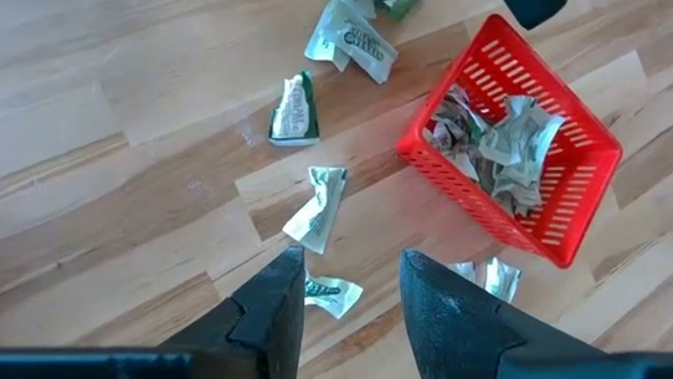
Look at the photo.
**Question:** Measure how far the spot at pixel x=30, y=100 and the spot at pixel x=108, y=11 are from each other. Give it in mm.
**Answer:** 69 millimeters.

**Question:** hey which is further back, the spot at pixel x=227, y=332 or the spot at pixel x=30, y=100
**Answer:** The spot at pixel x=30, y=100.

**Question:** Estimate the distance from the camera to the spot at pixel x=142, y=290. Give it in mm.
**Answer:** 234 millimeters.

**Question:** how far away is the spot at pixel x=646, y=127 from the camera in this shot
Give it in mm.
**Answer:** 415 millimeters.

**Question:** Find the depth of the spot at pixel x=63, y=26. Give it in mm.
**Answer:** 229 millimeters.

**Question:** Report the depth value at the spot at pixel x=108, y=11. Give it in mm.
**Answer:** 239 millimeters.

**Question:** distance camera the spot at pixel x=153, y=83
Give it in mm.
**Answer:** 246 millimeters.

